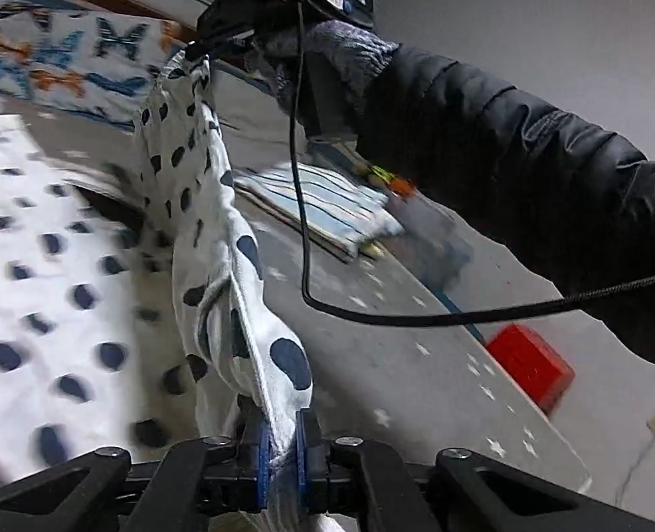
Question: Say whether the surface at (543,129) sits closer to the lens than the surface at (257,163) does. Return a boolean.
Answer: True

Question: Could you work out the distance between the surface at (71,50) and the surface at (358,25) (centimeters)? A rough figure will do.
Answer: Measured point to point, the surface at (71,50) and the surface at (358,25) are 173 cm apart.

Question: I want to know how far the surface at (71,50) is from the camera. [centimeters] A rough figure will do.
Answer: In this image, the depth of the surface at (71,50) is roughly 162 cm.

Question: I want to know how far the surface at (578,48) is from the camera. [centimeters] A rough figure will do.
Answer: The surface at (578,48) lies at roughly 193 cm from the camera.

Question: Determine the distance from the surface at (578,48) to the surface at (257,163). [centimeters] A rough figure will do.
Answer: The 3D distance between the surface at (578,48) and the surface at (257,163) comes to 162 cm.

